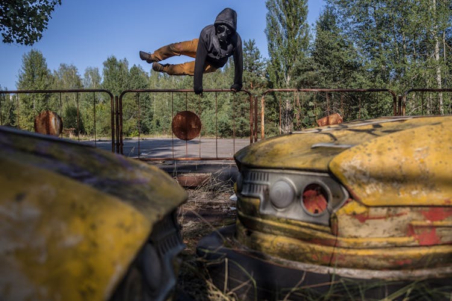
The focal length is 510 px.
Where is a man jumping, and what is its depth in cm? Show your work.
Location: (205, 52)
Edges: (153, 68), (241, 40)
Apparent size = sqrt((241 - 153)**2 + (68 - 40)**2) = 92 px
Physical size ~ 81.4 cm
Depth = focal length * physical size / apparent size = 510 * 81.4 / 92 = 451.2 cm
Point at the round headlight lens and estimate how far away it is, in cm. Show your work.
Location: (281, 194)
Edges: (279, 208), (284, 180)
Apparent size = sqrt((284 - 279)**2 + (208 - 180)**2) = 28 px
Physical size ~ 13.9 cm
Depth = focal length * physical size / apparent size = 510 * 13.9 / 28 = 253.2 cm
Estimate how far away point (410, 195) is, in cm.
233.3
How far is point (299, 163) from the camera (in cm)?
243.5
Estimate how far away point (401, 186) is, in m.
2.340
